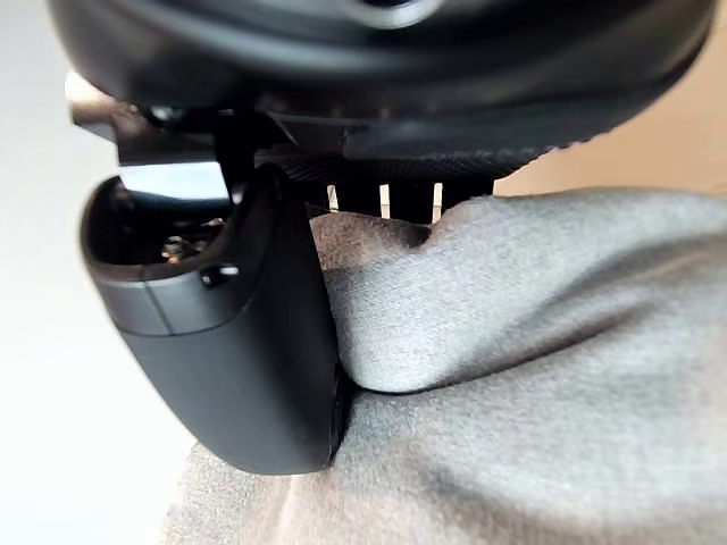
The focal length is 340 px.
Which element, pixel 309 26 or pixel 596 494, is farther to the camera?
pixel 596 494

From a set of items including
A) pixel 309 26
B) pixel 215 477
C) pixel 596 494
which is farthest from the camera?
pixel 215 477

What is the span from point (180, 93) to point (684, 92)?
0.498 m

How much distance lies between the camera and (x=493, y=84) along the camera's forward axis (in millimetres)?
49

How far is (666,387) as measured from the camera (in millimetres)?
65

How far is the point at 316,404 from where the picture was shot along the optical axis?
0.247 feet

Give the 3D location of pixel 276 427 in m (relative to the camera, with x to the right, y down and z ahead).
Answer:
(-0.020, 0.032, 0.072)

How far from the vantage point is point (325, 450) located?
0.268 feet

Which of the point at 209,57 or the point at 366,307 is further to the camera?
the point at 366,307

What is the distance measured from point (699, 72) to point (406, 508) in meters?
0.502

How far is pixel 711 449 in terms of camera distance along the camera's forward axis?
0.060 m

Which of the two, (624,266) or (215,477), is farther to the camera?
(215,477)

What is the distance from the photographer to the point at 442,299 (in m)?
0.076

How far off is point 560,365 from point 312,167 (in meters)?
0.069

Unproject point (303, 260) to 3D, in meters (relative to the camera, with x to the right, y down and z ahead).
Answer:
(-0.014, -0.003, 0.069)

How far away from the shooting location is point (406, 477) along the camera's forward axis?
0.077 m

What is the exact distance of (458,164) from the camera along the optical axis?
73mm

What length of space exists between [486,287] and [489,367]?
1.8 cm

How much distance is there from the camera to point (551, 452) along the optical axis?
67 mm

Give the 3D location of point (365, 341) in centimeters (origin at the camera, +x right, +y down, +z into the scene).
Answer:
(-0.1, 1.5, 8.2)

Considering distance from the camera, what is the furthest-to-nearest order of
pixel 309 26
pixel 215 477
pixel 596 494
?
pixel 215 477, pixel 596 494, pixel 309 26

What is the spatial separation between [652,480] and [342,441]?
6.4 cm

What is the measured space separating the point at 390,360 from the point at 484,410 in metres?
0.023
